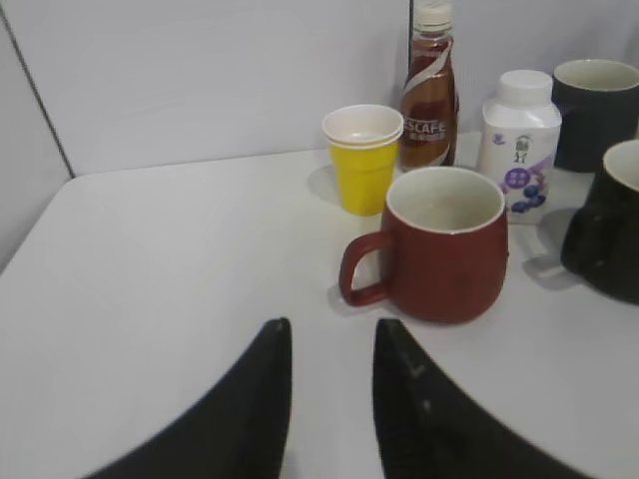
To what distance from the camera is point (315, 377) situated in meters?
0.32

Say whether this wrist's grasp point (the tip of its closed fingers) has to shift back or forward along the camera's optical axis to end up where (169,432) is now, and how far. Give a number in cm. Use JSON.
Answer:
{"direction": "back", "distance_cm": 4.8}

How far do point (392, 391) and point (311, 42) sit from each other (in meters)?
0.46

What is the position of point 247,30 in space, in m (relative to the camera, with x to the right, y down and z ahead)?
(-0.071, -0.189, 0.485)

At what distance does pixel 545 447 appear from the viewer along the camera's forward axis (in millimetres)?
268

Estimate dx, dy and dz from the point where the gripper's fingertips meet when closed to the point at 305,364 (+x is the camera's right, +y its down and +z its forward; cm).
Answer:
(-1.2, 5.9, 20.6)

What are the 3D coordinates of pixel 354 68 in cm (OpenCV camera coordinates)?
(3.7, -16.3, 51.8)

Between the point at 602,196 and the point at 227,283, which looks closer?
the point at 602,196

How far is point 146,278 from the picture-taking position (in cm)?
41.0

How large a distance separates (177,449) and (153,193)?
19.06 inches

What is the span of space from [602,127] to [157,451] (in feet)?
1.60

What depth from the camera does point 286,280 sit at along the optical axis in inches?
15.54

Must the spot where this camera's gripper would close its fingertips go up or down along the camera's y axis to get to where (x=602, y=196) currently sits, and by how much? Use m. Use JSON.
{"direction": "up", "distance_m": 0.054}

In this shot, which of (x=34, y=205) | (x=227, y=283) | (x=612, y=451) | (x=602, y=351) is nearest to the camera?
(x=612, y=451)

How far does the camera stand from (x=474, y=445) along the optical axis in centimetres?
6.8

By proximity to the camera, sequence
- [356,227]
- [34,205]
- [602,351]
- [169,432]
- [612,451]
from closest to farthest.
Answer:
[169,432]
[612,451]
[602,351]
[356,227]
[34,205]

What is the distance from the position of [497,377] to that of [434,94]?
262mm

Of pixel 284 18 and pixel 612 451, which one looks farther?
pixel 284 18

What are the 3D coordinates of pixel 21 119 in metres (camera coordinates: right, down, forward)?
(-0.291, -0.101, 0.484)

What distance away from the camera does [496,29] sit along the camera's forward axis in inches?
20.09

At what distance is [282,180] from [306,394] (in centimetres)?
26.7

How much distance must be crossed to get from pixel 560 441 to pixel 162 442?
0.27m

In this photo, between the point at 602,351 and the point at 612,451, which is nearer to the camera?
the point at 612,451

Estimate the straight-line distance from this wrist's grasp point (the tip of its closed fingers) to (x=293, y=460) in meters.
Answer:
0.18

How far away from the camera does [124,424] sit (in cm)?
30.1

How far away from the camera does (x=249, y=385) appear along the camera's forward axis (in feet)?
0.28

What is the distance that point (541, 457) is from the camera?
65mm
